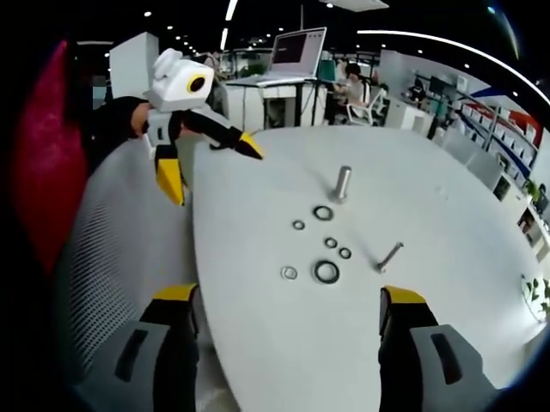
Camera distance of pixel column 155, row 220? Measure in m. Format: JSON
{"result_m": 0.267}
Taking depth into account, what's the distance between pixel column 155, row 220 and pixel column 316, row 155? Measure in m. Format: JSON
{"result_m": 0.384}
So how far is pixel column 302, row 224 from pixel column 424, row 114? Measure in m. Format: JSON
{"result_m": 3.502}
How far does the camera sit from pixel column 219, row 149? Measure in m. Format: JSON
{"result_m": 0.454}
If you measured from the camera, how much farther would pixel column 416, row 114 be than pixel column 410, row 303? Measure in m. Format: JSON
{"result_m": 2.029}
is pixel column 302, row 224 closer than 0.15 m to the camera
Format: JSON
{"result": false}
